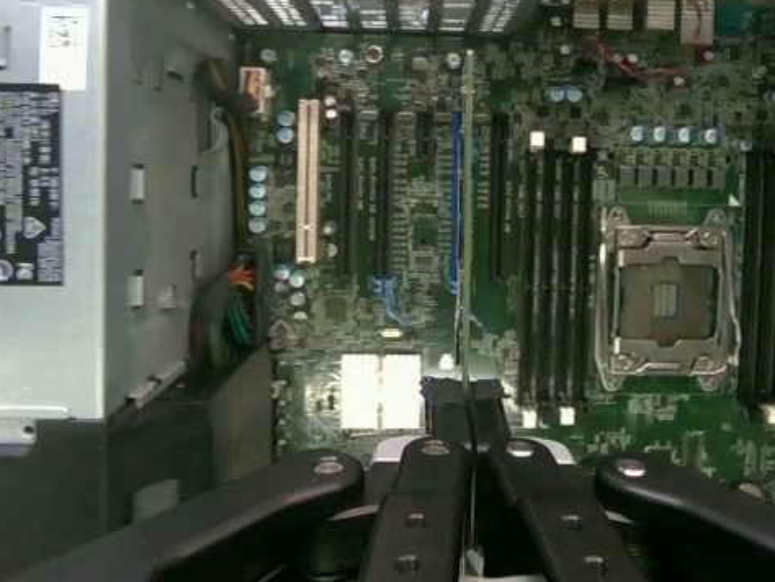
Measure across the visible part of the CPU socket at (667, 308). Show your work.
Actual span ≈ 8.3 cm
Edges: (667, 226), (667, 375)
Span in the image = 375 - 226 = 149 px
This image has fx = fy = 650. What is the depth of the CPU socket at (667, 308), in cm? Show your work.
Distance from the camera = focal length · actual span / span in the image = 650 · 8.3 / 149 = 36.2 cm
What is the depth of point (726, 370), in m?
0.362
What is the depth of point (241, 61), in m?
0.348
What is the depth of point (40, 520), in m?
0.203
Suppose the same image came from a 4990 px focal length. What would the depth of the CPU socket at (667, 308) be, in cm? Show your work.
Distance from the camera = focal length · actual span / span in the image = 4990 · 8.3 / 149 = 278.0 cm
